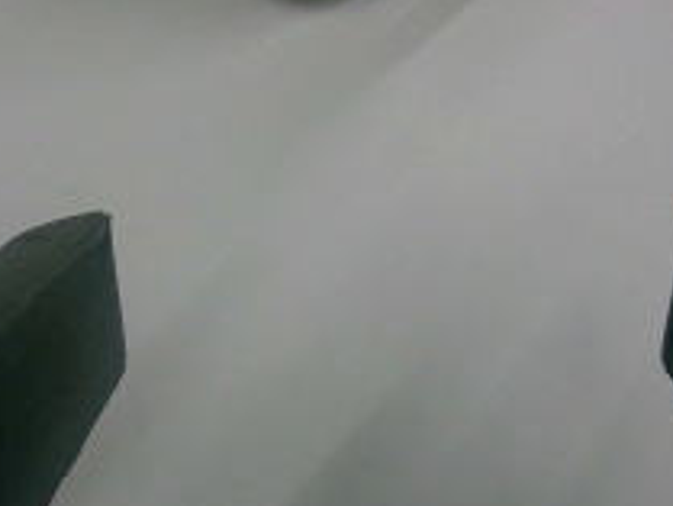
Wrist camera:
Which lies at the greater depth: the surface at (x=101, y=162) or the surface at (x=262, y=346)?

The surface at (x=101, y=162)

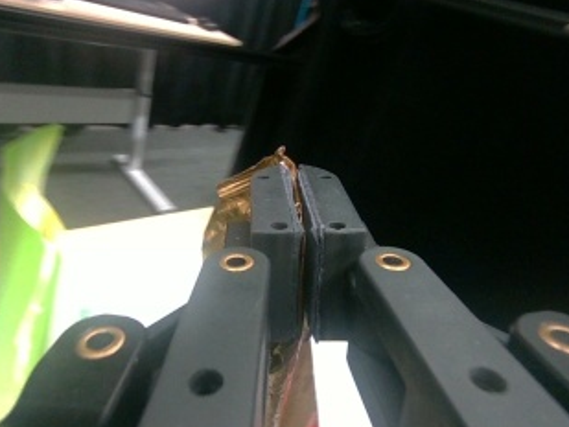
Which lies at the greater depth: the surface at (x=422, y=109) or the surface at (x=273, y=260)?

The surface at (x=422, y=109)

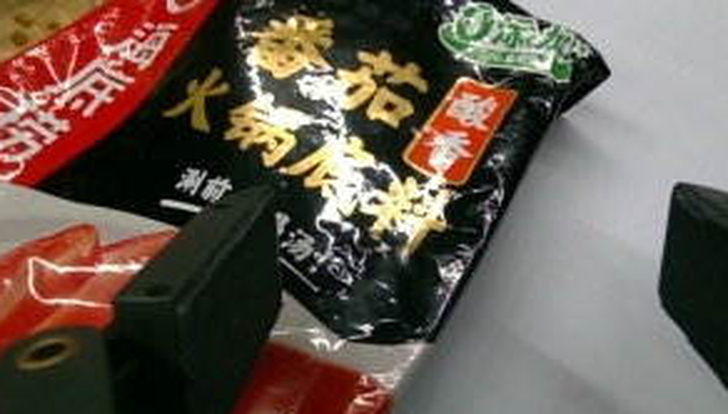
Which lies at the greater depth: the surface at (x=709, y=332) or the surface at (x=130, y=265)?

The surface at (x=130, y=265)

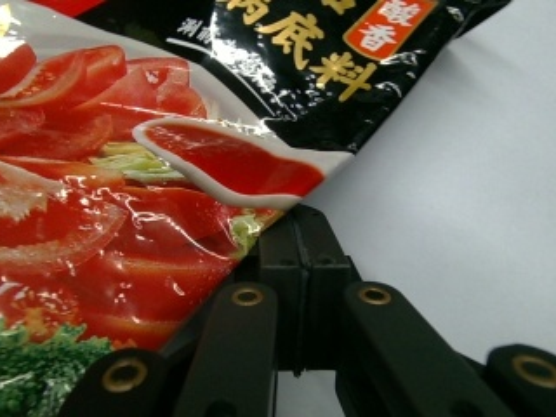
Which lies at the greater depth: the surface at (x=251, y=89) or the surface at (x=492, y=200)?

The surface at (x=492, y=200)

